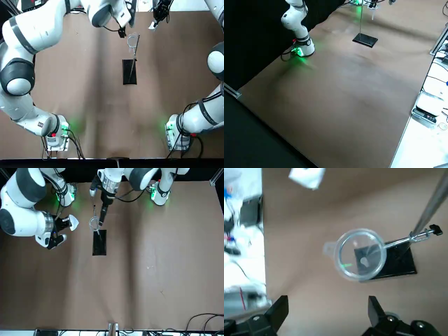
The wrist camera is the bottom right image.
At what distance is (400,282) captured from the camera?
496mm

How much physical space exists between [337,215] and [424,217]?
51.0 cm

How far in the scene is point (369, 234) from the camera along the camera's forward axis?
23.6 centimetres

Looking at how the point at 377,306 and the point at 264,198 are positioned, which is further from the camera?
the point at 264,198

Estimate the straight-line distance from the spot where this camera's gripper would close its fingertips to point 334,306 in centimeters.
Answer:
44.8

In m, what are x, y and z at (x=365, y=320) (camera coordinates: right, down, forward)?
(0.113, 0.255, 0.521)

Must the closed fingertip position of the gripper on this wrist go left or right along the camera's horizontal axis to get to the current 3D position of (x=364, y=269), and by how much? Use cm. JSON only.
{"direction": "right", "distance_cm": 5.7}

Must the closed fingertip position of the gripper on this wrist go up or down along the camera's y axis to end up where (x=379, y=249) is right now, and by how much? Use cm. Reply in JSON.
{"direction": "up", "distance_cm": 5.9}

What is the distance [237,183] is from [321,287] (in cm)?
92.0

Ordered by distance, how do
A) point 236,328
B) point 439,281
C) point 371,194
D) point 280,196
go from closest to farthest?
point 236,328, point 439,281, point 371,194, point 280,196

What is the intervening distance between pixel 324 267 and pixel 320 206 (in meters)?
0.294

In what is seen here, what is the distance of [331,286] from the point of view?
1.927ft

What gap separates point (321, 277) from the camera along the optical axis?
608 millimetres

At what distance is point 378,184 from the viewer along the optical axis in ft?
1.880

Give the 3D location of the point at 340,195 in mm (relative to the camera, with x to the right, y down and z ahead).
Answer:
(19, -273, 628)

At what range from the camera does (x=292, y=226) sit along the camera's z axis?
0.704m

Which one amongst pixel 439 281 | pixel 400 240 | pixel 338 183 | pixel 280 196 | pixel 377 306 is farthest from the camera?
pixel 280 196

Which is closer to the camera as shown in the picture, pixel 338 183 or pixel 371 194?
pixel 371 194

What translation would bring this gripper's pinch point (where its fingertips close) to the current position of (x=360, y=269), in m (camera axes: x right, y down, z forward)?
(0.052, -0.024, 0.086)

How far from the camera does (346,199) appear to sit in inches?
24.26

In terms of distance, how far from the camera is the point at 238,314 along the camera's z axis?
21.26 inches

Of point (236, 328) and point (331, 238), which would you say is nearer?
point (236, 328)

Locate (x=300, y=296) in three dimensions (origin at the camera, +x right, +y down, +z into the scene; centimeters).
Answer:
(-16.9, 20.1, 63.3)

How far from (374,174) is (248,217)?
72.6 centimetres

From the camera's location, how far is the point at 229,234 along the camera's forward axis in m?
0.873

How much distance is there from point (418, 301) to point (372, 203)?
0.416 m

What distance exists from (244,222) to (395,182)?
0.834 m
